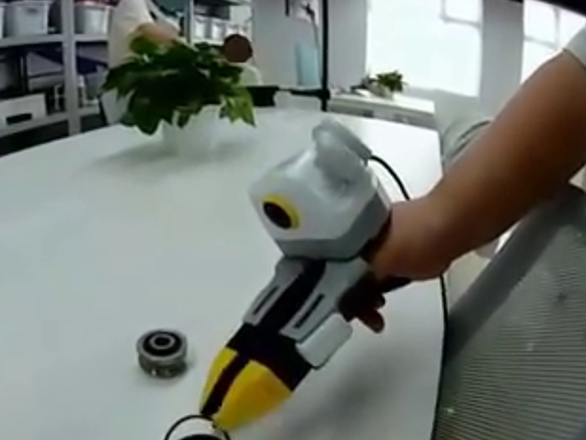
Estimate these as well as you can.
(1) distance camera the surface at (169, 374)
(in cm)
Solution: 28.1 cm
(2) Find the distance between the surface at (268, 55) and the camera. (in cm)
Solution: 553.7 cm
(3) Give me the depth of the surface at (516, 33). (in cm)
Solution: 464.4 cm
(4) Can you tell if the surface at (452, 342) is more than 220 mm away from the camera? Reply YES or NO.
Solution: YES
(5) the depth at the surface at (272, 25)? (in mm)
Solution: 5418 mm
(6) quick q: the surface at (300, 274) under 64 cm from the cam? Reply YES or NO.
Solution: YES
